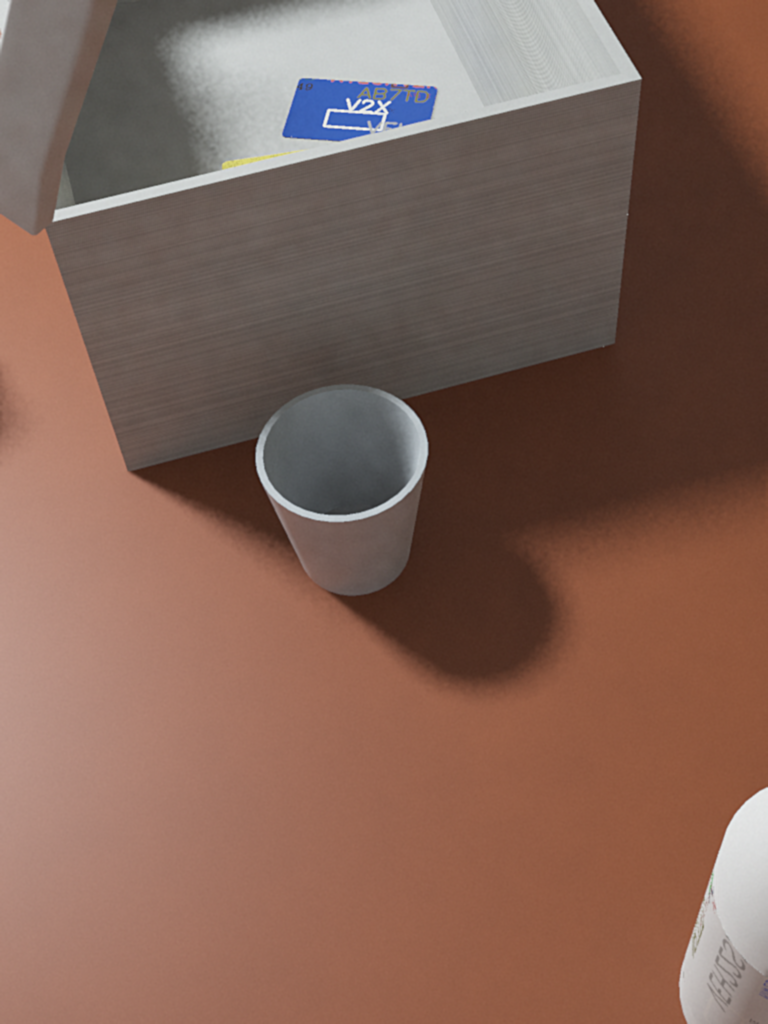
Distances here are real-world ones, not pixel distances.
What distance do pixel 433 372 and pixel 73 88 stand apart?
42.5 centimetres

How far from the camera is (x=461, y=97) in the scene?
885 millimetres

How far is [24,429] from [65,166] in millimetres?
188

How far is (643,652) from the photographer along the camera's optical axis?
2.180ft

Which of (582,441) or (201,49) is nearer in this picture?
(582,441)

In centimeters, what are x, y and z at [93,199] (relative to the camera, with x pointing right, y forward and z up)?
(-16.8, 85.3, 18.1)

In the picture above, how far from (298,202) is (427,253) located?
7.5 cm

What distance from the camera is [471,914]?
0.600 m

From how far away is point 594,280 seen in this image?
72.6 cm

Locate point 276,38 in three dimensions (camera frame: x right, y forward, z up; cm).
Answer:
(-6.8, 92.8, 29.8)

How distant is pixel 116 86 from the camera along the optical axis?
91.0cm

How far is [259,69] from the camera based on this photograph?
91.1 cm

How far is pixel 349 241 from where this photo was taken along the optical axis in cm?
65.9

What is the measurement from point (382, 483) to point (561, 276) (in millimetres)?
135

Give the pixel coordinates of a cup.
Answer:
(345, 474)

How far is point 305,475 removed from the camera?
2.262 feet

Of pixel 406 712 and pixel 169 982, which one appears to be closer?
pixel 169 982

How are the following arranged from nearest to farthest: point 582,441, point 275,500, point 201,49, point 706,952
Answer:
point 706,952 < point 275,500 < point 582,441 < point 201,49
